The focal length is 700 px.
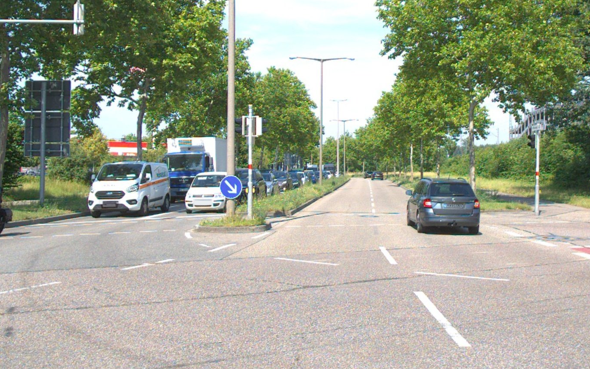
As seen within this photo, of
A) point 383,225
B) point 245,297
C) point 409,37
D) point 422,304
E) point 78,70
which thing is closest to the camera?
point 422,304

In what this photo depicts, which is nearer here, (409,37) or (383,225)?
(383,225)

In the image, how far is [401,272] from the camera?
1109 centimetres

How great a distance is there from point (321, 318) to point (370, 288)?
209 centimetres

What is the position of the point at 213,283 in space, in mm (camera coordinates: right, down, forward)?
(-1149, 1337, 10049)

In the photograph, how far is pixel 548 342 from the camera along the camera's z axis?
639 centimetres

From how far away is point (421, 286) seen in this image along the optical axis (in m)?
9.68

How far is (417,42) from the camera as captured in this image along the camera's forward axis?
38184 millimetres

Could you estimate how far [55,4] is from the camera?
2469 cm

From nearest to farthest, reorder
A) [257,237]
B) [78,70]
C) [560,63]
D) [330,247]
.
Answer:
[330,247], [257,237], [560,63], [78,70]

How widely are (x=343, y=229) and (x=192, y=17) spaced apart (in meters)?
22.7

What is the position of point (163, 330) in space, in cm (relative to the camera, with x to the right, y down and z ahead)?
(-130, 138, 709)

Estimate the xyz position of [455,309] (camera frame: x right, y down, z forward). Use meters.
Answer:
(1.83, 1.36, 7.91)

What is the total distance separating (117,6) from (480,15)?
1566cm

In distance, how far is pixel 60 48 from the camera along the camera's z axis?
3096cm

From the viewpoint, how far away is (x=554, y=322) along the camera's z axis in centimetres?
729

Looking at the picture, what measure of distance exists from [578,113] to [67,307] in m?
38.2

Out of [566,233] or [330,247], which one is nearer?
[330,247]

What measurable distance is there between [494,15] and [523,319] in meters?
25.7

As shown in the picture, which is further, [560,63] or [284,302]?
[560,63]

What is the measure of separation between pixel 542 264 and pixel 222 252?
6132mm

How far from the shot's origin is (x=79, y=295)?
9.08m

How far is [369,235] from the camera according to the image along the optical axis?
17.7 meters
